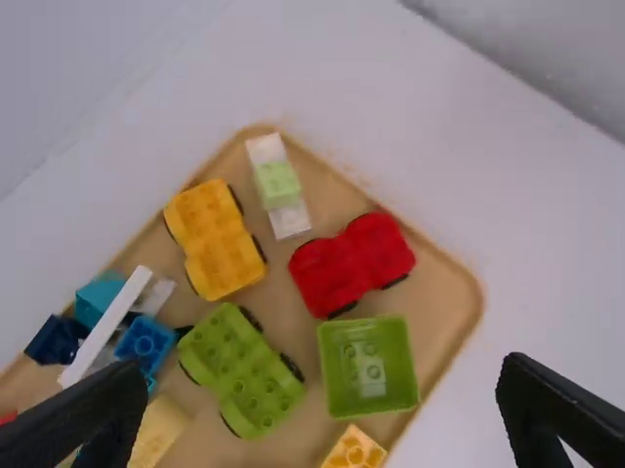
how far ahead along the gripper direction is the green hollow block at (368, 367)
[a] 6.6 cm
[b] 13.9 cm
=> b
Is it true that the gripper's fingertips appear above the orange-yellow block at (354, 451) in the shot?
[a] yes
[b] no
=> a
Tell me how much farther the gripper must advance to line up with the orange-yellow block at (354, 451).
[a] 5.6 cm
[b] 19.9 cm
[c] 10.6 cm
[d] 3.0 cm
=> c
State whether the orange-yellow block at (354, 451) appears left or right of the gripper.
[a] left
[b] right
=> b
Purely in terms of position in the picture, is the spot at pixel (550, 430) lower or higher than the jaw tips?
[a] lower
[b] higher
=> a
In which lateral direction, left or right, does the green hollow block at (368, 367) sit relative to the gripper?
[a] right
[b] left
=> a
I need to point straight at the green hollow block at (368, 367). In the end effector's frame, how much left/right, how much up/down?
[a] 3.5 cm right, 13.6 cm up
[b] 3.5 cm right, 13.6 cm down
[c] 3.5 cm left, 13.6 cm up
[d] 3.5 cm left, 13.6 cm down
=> b
